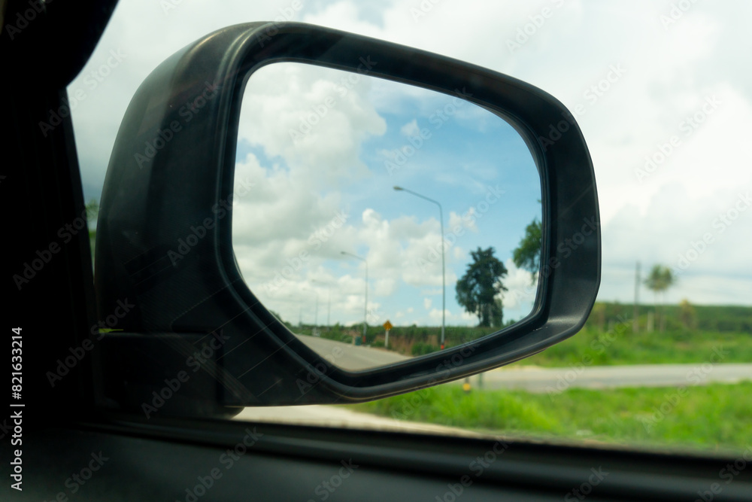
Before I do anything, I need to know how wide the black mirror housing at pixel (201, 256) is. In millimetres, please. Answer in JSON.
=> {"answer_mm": 240}
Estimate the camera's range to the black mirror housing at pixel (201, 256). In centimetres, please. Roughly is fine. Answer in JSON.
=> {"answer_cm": 38}
